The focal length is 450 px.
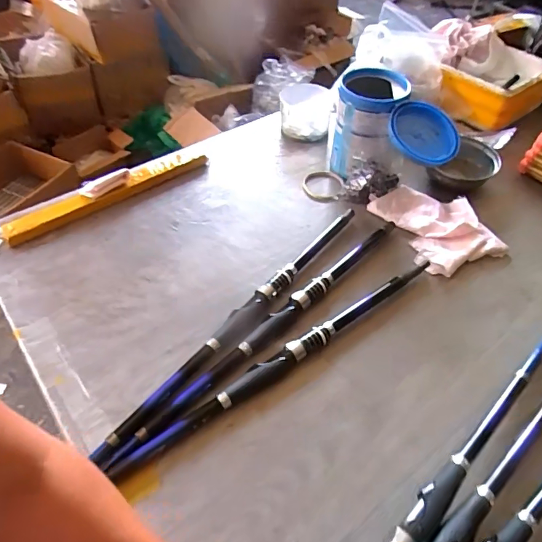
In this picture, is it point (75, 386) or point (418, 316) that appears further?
point (418, 316)

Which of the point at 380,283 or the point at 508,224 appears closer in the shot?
the point at 380,283

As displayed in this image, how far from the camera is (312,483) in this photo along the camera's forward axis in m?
0.518

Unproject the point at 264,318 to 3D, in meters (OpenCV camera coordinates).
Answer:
(-0.008, 0.067, 0.640)

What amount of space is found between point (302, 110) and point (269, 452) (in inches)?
27.19

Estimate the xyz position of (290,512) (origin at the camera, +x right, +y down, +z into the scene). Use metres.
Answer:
(0.022, 0.267, 0.497)

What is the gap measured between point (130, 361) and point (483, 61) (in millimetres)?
975

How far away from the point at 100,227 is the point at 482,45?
912 mm

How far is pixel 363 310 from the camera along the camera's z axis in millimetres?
663

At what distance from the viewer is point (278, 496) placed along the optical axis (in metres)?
0.507

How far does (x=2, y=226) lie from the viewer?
752 mm

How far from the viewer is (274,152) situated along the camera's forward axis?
0.938 metres

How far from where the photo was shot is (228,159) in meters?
0.908

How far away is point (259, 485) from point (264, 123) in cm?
74.5

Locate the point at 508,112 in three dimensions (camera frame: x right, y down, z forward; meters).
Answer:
(0.516, -0.343, 0.955)

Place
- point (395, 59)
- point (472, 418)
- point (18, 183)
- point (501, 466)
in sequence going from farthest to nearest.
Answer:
point (18, 183) → point (395, 59) → point (472, 418) → point (501, 466)

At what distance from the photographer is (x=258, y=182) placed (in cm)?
87.0

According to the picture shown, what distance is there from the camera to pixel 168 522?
48.5cm

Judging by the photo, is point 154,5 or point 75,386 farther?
point 154,5

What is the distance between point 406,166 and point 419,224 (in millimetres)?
123

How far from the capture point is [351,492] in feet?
1.668

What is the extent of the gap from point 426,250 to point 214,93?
5.192ft

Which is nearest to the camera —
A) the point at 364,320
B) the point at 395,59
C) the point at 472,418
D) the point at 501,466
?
the point at 501,466
